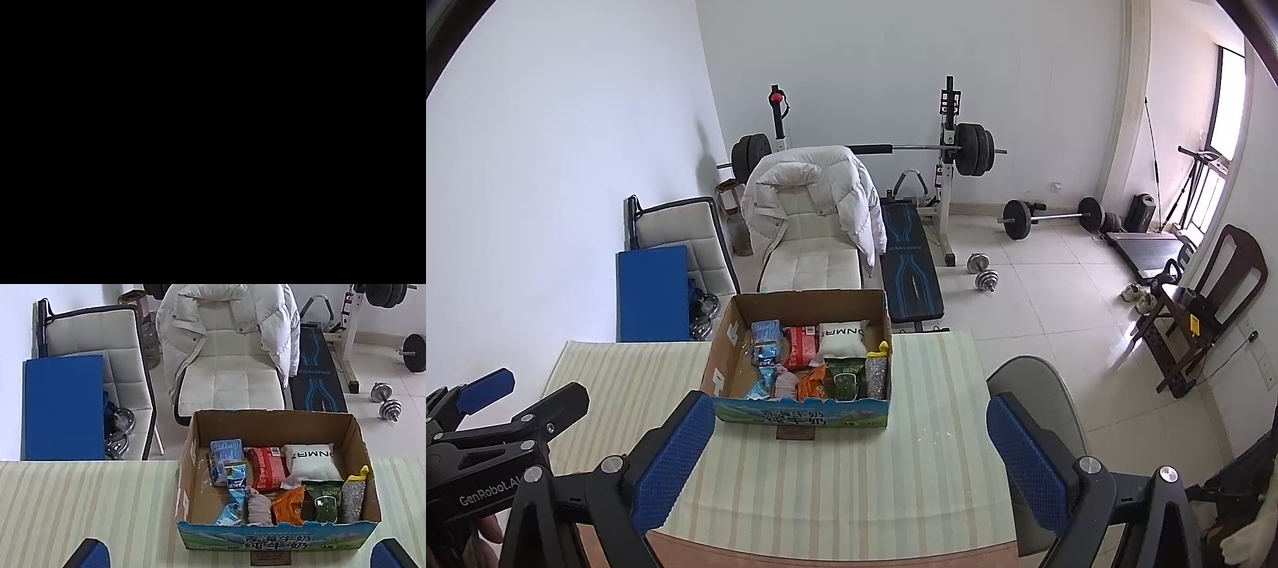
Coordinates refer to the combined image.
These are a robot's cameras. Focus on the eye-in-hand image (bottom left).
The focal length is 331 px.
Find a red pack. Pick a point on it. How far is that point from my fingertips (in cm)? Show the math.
Where the fingertips would meet: pixel (237, 530), depth ≈ 13.1 cm
Red pack: pixel (264, 467), depth ≈ 64.8 cm
Ahead = object depth − fingertip depth = 64.8 − 13.1 = 51.7 cm
Right of the fingertips ≈ 5.1 cm
Down from the fingertips ≈ 0.9 cm
Total distance = √(ahead² + right² + down²) = √(51.7² + 5.1² + 0.9²) = 52.0 cm
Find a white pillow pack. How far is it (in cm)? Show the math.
Pixel: (311, 460)
Edges: (287, 465), (334, 463)
Size in pixels = √((334 − 287)² + (465 − 463)²) = 47 px
Real size ≈ 9.2 cm
Distance = focal length × real size ÷ size in pixels = 331 × 9.2 ÷ 47 = 64.8 cm
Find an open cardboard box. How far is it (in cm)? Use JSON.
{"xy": [367, 489], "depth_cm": 55.5}
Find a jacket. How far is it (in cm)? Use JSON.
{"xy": [273, 315], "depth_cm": 127.8}
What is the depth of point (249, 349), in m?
1.41
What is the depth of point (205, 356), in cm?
143.1
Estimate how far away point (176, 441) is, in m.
1.65
